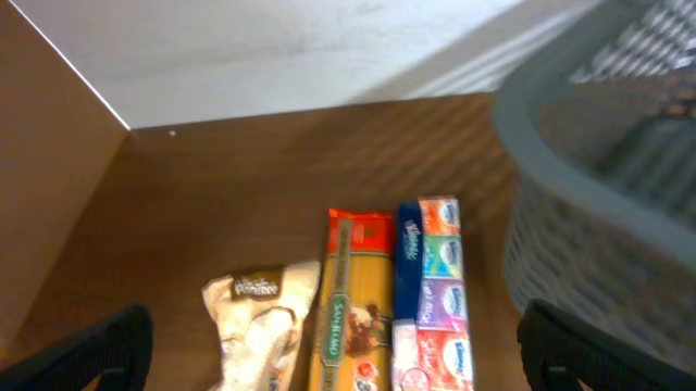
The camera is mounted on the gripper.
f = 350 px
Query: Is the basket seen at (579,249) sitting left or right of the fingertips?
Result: right
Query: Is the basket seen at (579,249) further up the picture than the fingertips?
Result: yes
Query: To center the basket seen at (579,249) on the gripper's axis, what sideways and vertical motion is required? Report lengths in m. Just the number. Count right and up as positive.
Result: 0.145, -0.055
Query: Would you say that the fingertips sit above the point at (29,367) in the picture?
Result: yes
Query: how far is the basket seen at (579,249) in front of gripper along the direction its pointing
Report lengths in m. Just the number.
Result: 0.114
